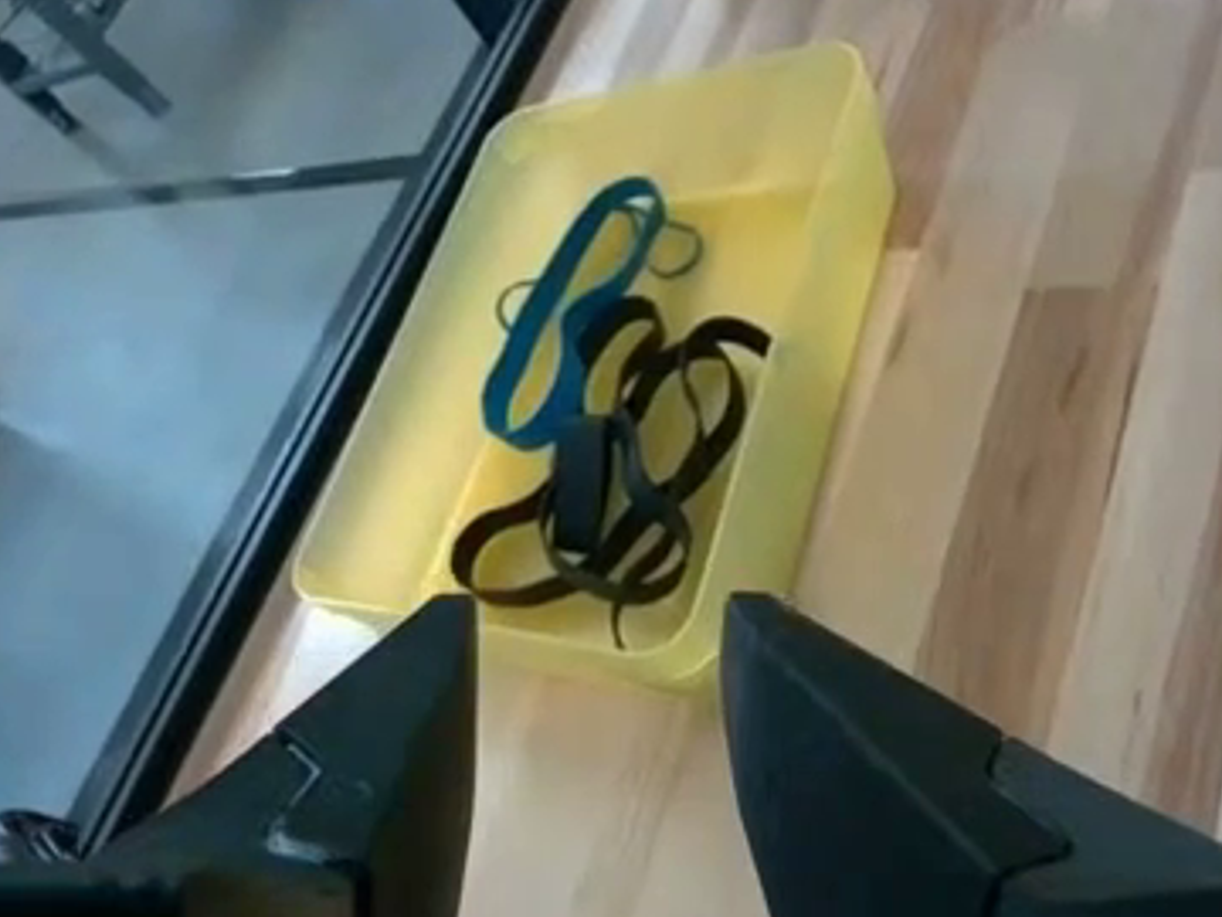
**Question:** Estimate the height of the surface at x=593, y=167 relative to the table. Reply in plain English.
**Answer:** It's 2.6 cm up.

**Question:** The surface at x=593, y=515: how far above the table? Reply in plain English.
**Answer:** Its height is 1.7 cm.

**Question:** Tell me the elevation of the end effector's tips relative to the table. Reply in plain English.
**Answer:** The tips are 25.2 cm up.

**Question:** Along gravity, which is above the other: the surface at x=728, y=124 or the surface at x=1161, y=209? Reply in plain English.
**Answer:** It's the surface at x=728, y=124.

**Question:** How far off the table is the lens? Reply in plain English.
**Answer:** The camera is at 34.2 cm.

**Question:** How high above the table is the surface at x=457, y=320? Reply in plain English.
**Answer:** It's 3.3 cm up.

